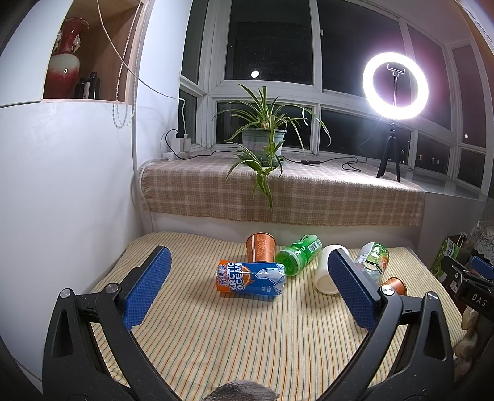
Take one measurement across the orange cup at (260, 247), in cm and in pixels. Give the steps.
Physical size ≈ 6.5 cm
Endpoints: (246, 247), (274, 247)
Size in the image = 274 - 246 = 28 px
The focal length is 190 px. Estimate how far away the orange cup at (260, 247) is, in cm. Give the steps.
Distance = focal length · physical size / size in the image = 190 · 6.5 / 28 = 44.1 cm
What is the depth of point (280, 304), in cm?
31.4
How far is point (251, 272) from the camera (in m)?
0.32
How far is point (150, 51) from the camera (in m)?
0.42
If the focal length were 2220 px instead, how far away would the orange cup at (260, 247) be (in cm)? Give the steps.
Distance = focal length · physical size / size in the image = 2220 · 6.5 / 28 = 515.4 cm
